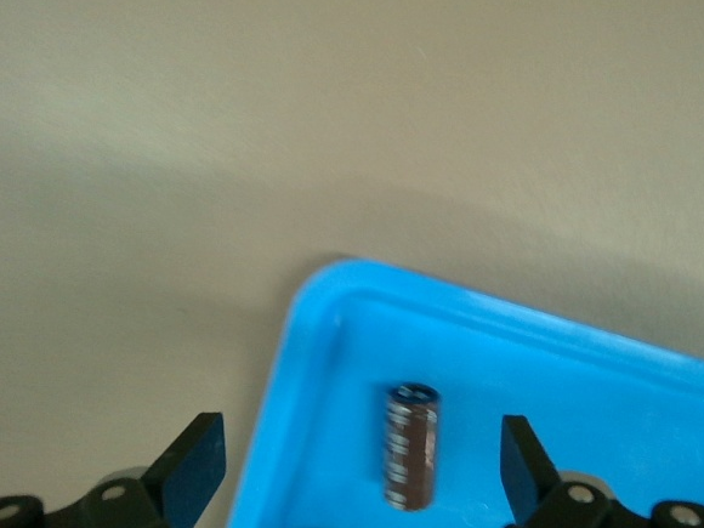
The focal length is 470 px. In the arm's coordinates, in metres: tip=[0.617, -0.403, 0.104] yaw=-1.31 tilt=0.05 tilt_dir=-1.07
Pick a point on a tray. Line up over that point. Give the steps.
Tray: at (607, 416)
Where the gripper would land: (365, 358)
Gap right in the image ≈ 0.142 m
Gap up in the image ≈ -0.041 m
Image right, in the arm's axes = (cos(yaw), sin(yaw)) = (cos(-1.31), sin(-1.31)) = (0.258, -0.966)
Image up, in the arm's axes = (-sin(yaw), cos(yaw)) = (0.966, 0.258)
Move = gap right × image right + gap up × image up = 0.142 × (0.258, -0.966) + (-0.041) × (0.966, 0.258) = (-0.003, -0.148) m
New position = tip + move = (0.617, -0.403) + (-0.003, -0.148) = (0.614, -0.551) m
Distance to move = √((-0.003)² + (-0.148)²) = 0.148 m
Lined up before the move (within 0.02 m)? 0.148 ≥ 0.02, so no
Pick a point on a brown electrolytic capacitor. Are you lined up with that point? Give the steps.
Brown electrolytic capacitor: at (412, 446)
Where the gripper would land: (365, 358)
Gap right in the image ≈ 0.024 m
Gap up in the image ≈ -0.043 m
Image right, in the arm's axes = (cos(yaw), sin(yaw)) = (cos(-1.31), sin(-1.31)) = (0.258, -0.966)
Image up, in the arm's axes = (-sin(yaw), cos(yaw)) = (0.966, 0.258)
Move = gap right × image right + gap up × image up = 0.024 × (0.258, -0.966) + (-0.043) × (0.966, 0.258) = (-0.035, -0.034) m
New position = tip + move = (0.617, -0.403) + (-0.035, -0.034) = (0.582, -0.437) m
Distance to move = √((-0.035)² + (-0.034)²) = 0.049 m
Lined up (within 0.02 m)? 0.049 ≥ 0.02, so no
